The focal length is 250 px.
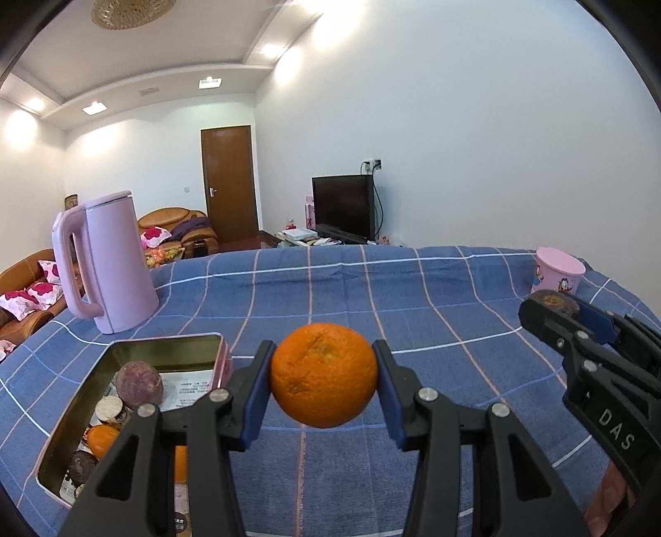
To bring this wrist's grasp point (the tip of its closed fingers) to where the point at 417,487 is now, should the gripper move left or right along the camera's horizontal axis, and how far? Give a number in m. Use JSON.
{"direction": "right", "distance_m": 0.024}

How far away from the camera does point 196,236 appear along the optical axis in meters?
2.893

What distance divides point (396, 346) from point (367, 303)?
10.0 centimetres

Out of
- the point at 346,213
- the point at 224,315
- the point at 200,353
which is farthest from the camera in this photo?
the point at 346,213

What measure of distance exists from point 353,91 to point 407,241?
121.5 cm

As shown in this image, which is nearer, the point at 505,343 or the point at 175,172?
the point at 505,343

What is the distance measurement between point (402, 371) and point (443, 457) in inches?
1.70

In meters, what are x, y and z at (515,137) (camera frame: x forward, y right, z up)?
(0.710, 0.826, 0.622)

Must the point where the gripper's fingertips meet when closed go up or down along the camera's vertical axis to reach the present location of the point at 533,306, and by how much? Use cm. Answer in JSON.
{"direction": "up", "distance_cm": 2.2}

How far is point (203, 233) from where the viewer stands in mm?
2951

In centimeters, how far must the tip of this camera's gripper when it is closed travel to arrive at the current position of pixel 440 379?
14.9

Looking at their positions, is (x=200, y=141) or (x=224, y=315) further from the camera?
(x=200, y=141)

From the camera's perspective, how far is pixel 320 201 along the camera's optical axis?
202.4 cm

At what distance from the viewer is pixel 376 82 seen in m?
1.283

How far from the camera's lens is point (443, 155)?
3.582 ft

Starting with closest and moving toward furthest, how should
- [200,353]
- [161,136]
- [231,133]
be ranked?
[200,353], [161,136], [231,133]

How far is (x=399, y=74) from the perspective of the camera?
1101 millimetres

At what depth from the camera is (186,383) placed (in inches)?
8.48

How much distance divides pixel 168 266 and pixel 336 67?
213.0 cm

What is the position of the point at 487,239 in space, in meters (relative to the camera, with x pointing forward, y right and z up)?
(1.013, 0.784, 0.207)

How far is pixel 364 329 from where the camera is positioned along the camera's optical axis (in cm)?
30.0

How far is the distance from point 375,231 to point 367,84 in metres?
1.096

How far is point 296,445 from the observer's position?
0.523 ft

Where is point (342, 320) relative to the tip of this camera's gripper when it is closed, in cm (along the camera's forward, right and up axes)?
(19.1, 2.5, -1.4)

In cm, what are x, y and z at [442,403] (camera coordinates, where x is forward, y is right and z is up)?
(6.9, 3.9, -3.9)

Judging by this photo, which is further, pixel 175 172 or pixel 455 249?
pixel 175 172

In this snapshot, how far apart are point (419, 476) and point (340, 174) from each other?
2148mm
